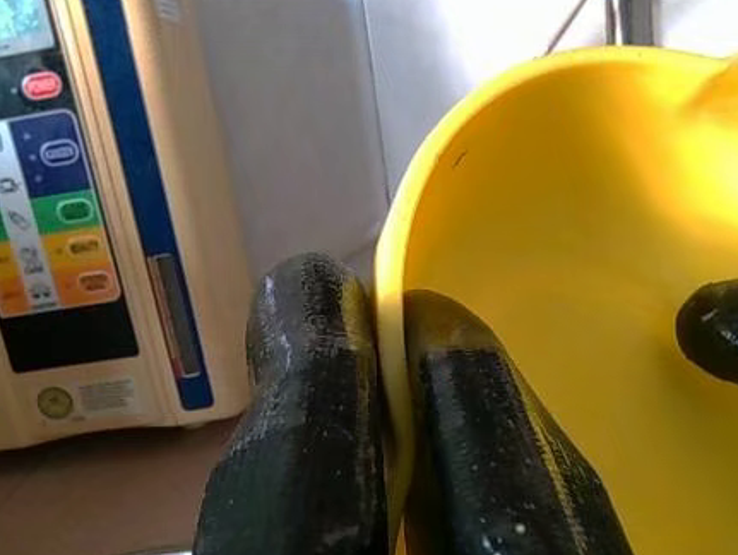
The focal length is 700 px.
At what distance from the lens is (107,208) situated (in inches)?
13.63

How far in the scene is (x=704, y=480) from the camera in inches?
5.66

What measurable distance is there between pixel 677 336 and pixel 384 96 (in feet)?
1.260

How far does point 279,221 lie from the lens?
52.1 centimetres

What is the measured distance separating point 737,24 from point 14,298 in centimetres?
50.1

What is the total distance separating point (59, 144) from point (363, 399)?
0.321m

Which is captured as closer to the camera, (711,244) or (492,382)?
(492,382)

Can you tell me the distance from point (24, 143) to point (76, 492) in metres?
0.189

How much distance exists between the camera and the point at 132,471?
1.249 ft

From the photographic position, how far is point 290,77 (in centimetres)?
49.9

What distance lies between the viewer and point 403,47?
1.621 ft

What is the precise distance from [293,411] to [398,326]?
2.5cm

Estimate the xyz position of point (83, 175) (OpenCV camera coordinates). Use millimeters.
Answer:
(-145, -52, 341)

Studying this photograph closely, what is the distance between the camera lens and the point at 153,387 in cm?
37.4

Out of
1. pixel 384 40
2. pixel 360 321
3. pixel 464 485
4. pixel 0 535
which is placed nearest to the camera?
pixel 464 485

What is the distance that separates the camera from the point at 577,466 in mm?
65

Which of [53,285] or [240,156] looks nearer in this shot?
[53,285]

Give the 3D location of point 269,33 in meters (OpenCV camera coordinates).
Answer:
(-0.072, -0.176, 0.492)

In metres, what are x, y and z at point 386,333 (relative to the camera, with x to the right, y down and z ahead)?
(0.002, 0.007, 0.086)

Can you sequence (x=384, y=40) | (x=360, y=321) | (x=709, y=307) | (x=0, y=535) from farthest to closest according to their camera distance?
(x=384, y=40) → (x=0, y=535) → (x=709, y=307) → (x=360, y=321)

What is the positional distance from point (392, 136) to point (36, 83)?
0.835 ft

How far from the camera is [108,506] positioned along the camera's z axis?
0.352 meters
